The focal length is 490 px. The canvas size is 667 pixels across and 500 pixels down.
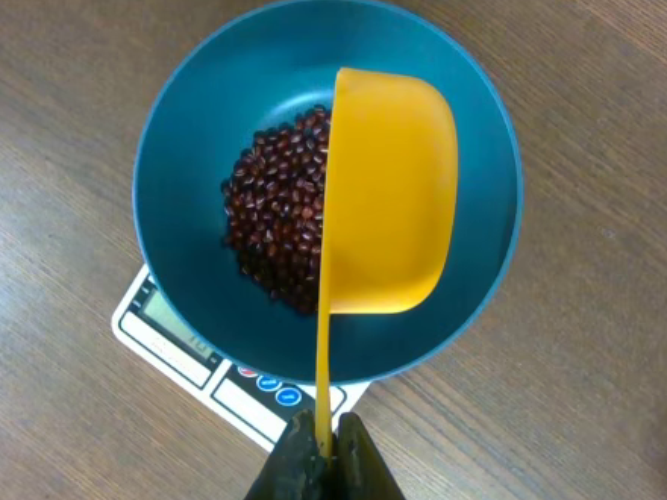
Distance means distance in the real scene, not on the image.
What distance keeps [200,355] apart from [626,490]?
28.0 cm

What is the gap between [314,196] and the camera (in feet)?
0.881

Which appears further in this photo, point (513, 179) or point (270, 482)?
point (513, 179)

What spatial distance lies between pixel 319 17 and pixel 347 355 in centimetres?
15.8

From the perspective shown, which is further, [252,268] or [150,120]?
[252,268]

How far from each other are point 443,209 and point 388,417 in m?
0.237

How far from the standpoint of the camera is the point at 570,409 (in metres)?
0.307

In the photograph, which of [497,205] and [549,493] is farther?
[549,493]

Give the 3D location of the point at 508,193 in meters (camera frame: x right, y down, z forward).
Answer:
(0.076, -0.025, 0.213)

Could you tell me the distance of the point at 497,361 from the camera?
1.015 ft

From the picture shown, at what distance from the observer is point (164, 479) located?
12.70 inches

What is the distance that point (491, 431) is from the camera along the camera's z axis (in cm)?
30.9

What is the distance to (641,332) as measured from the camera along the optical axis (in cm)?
30.4

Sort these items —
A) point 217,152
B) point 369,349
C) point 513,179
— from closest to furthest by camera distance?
point 513,179 → point 369,349 → point 217,152

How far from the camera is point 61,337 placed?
0.327m

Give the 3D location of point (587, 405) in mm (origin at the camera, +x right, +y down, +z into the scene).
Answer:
(159, 98, 306)

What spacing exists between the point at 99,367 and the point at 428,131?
30.0 centimetres

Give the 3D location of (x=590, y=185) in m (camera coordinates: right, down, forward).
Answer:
(0.160, -0.040, 0.307)

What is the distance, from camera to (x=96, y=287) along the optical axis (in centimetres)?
32.5

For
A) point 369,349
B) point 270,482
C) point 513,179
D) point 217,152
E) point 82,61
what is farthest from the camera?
point 82,61

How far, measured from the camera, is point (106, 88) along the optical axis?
325 mm

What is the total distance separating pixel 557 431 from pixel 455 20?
26.7 centimetres

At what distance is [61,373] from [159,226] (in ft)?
0.556
